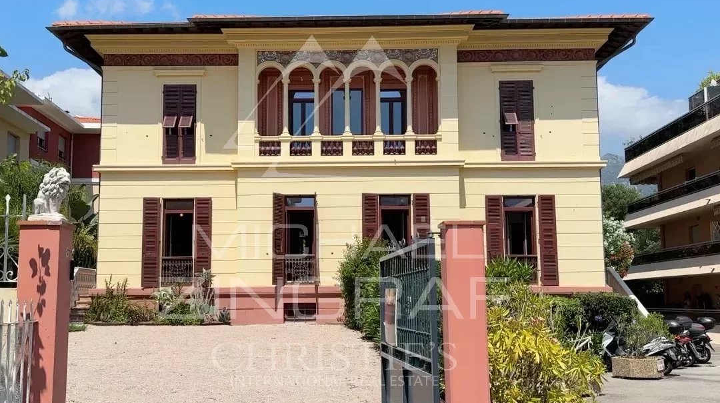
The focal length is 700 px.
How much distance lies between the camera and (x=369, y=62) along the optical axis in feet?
60.4

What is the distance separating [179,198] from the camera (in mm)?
18508

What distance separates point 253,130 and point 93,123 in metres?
21.8

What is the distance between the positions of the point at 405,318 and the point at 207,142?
12.9 m

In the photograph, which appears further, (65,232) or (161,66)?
(161,66)

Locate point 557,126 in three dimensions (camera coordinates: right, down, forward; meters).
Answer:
(5.32, -2.01, 18.99)

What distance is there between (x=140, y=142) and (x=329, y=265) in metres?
6.13

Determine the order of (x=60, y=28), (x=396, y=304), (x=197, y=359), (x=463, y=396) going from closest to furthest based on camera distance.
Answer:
(x=463, y=396)
(x=396, y=304)
(x=197, y=359)
(x=60, y=28)

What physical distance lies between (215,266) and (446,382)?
13.3 m

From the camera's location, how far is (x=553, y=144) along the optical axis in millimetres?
18947

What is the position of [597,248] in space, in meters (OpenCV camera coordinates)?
(6.27, 1.24, 18.61)

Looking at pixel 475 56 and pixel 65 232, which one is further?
pixel 475 56

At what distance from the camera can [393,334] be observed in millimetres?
7589

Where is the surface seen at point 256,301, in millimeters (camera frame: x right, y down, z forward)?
(-2627, 2533, 17491)

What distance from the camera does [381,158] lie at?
18.3m

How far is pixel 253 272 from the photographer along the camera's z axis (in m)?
17.6

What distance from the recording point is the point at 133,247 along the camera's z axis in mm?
18182

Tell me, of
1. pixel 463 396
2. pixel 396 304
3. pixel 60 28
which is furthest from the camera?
pixel 60 28

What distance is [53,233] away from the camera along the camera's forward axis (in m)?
5.87

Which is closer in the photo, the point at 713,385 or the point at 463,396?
the point at 463,396

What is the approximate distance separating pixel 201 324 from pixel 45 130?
58.0 feet

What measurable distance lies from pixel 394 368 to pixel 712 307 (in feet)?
73.3

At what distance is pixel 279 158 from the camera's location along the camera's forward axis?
1803 centimetres
